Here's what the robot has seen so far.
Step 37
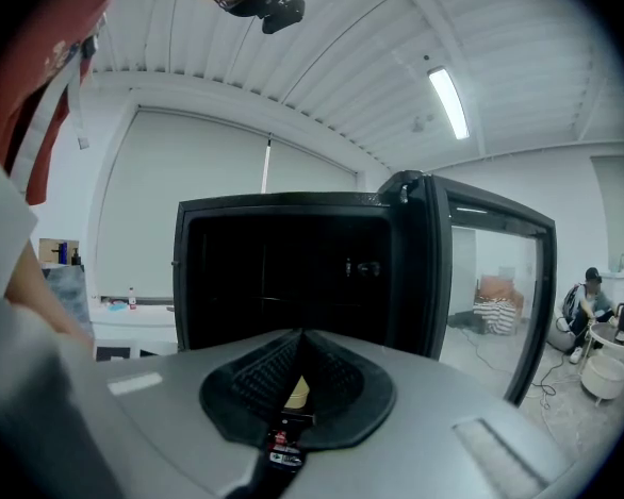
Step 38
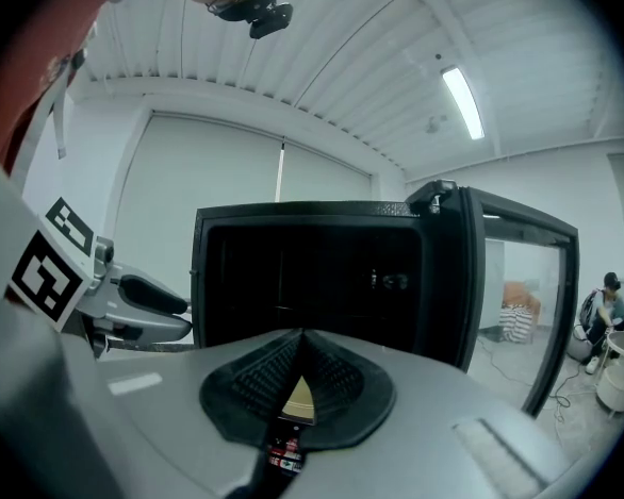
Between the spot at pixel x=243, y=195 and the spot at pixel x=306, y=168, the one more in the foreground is the spot at pixel x=243, y=195.
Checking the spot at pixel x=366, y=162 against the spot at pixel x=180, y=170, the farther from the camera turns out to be the spot at pixel x=366, y=162.
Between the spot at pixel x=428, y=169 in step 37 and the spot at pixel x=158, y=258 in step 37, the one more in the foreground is the spot at pixel x=158, y=258 in step 37.
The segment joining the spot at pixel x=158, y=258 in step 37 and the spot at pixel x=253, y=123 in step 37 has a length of 1.95 m.
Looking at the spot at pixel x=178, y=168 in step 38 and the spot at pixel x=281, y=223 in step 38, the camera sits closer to the spot at pixel x=281, y=223 in step 38.
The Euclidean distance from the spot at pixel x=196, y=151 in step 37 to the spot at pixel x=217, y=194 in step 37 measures 0.57 m.
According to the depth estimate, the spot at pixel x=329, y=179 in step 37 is 2.52 m from the camera.
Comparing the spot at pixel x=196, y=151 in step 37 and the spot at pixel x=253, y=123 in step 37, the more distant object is the spot at pixel x=253, y=123 in step 37.
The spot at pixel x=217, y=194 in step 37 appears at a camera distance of 1.57 m.
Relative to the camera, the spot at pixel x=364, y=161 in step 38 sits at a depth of 2.46 m.
